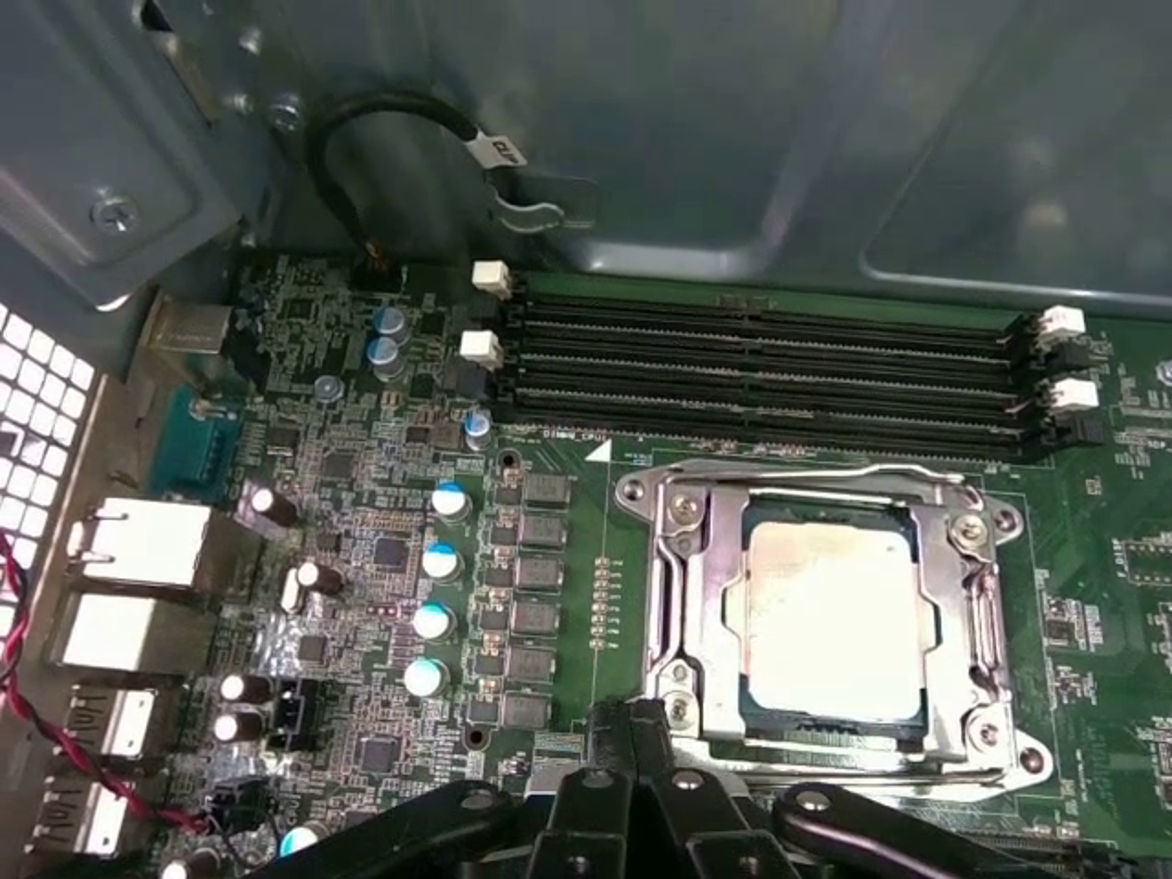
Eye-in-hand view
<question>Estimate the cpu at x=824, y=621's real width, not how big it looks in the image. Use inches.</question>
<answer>1.8 in, roughly.</answer>
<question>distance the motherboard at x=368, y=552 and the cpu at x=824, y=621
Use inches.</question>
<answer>Best guess: 4.4 in.</answer>
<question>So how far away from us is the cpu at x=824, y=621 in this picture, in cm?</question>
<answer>It's roughly 16.8 cm from the lens.</answer>
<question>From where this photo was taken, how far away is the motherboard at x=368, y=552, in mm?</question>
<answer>Somewhere near 179 mm.</answer>
